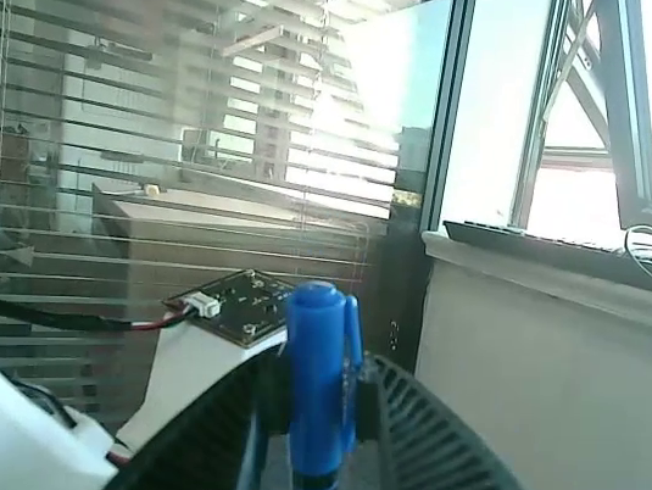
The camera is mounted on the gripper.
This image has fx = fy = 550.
Which sits further from the lens, point (379, 138) or point (559, 312)?
Options: point (379, 138) | point (559, 312)
-> point (379, 138)
the depth at point (478, 173)?
Options: 0.77m | 0.39m
-> 0.77m
Length of the straight line joining point (343, 67) and point (98, 272)?
Options: 0.24m | 0.37m
-> 0.37m
how far away is point (11, 277) from point (559, 312)
Options: 0.56m | 0.33m
-> 0.56m
From where this photo was taken, how far away is point (343, 67)?
Options: 0.46m | 0.68m | 0.21m | 0.31m
-> 0.68m
Which is further into the scene, point (11, 277) or point (479, 287)?
Options: point (479, 287) | point (11, 277)
-> point (479, 287)
how far is it point (479, 287) to point (478, 173)
Options: 0.12m | 0.19m | 0.08m | 0.29m
-> 0.19m
Depth of point (98, 272) from the viewer?
Options: 0.28m | 0.41m | 0.60m
-> 0.60m
